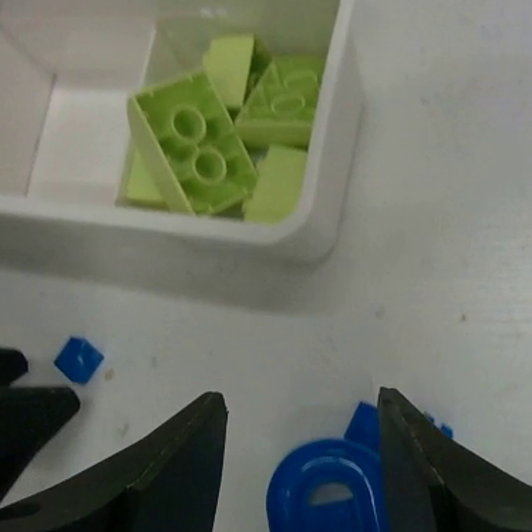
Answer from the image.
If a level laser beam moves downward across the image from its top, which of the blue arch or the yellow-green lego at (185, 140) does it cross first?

the yellow-green lego

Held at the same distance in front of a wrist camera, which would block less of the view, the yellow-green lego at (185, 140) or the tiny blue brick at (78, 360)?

the tiny blue brick

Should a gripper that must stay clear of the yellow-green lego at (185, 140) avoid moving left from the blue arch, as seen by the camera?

yes

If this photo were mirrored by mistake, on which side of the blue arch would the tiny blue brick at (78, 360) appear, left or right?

right

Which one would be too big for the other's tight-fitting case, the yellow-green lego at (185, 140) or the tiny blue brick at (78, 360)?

the yellow-green lego

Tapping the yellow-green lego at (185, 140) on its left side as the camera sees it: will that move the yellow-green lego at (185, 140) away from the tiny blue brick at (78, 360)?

yes

